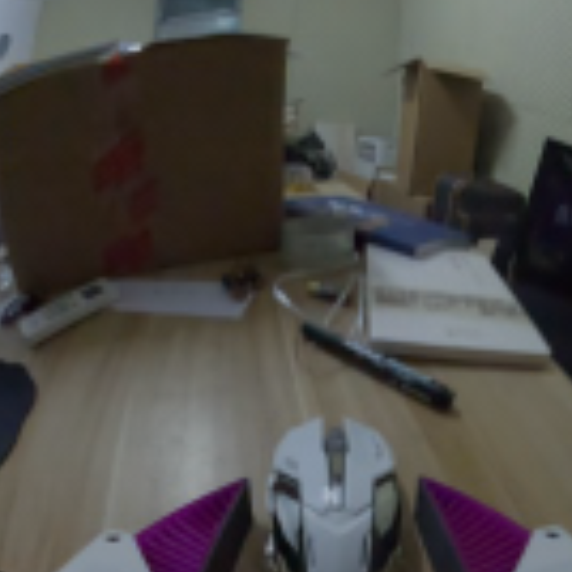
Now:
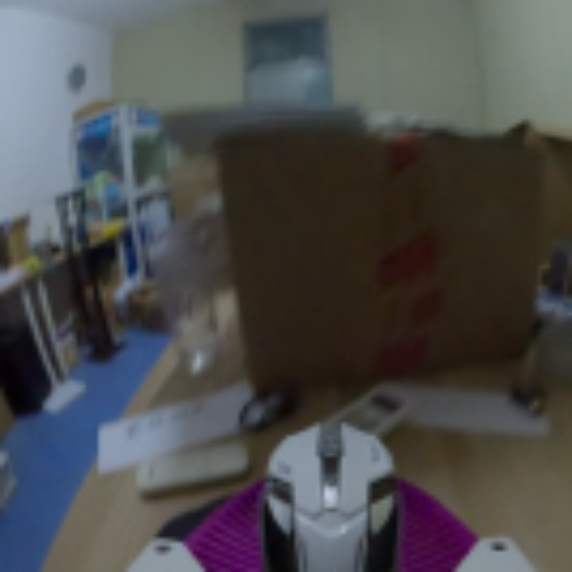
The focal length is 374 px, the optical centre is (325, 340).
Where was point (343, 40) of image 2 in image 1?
out of view
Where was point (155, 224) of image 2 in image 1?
hidden
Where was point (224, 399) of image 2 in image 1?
[2, 304]
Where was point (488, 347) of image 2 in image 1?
[224, 241]
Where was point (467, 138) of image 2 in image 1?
[179, 43]
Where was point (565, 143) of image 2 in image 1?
[460, 79]
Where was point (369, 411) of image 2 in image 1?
[76, 299]
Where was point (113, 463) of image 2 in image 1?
out of view
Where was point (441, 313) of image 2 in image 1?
[160, 206]
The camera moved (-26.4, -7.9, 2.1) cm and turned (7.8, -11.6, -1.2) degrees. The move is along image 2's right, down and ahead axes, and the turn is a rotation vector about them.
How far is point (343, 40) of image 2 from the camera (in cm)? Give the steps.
Same point in image 1: out of view, so can't triangulate
Estimated depth ≈ 281.9 cm
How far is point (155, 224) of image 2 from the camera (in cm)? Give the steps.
Same point in image 1: hidden, so can't triangulate
Estimated depth ≈ 310.1 cm
